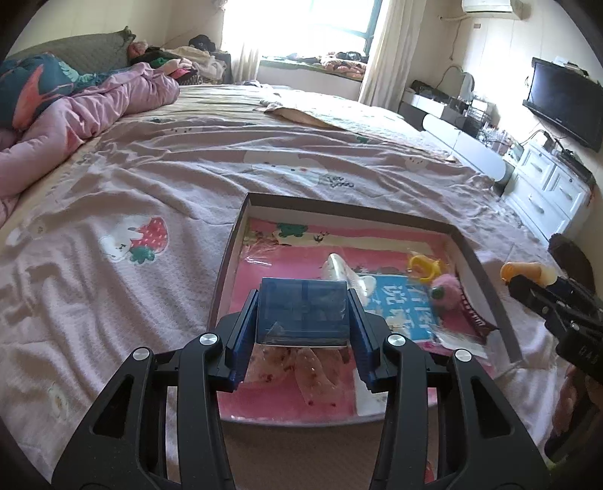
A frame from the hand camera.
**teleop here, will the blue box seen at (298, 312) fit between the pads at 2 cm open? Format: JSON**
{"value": false}

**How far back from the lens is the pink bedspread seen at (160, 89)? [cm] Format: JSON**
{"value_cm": 68.8}

